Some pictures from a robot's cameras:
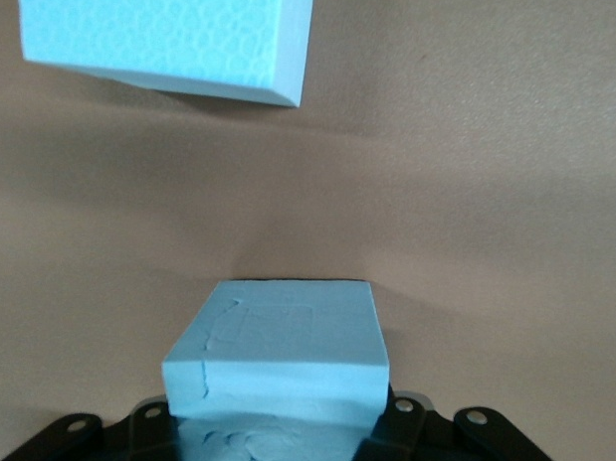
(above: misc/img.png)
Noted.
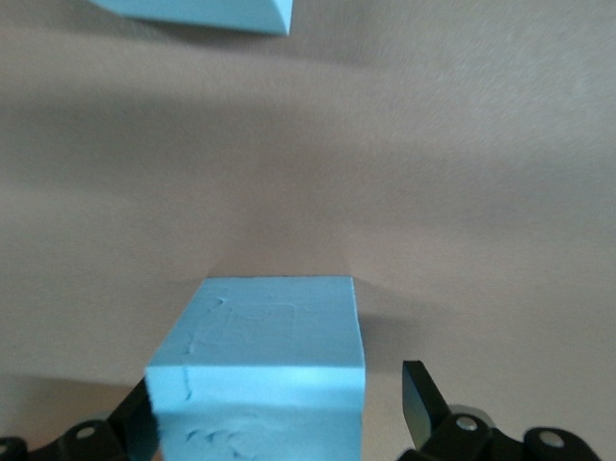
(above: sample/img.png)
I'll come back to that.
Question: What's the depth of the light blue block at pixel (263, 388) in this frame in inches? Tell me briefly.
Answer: It's roughly 4.0 in from the lens.

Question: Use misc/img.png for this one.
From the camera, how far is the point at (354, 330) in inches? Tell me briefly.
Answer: About 4.6 in.

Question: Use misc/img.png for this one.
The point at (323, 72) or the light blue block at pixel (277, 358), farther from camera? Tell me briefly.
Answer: I'd go with the point at (323, 72).

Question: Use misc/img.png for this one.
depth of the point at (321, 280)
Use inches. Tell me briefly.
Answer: Its depth is about 6.3 in.

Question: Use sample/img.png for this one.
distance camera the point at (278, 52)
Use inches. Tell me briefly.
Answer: The camera is 5.3 in from the point at (278, 52).

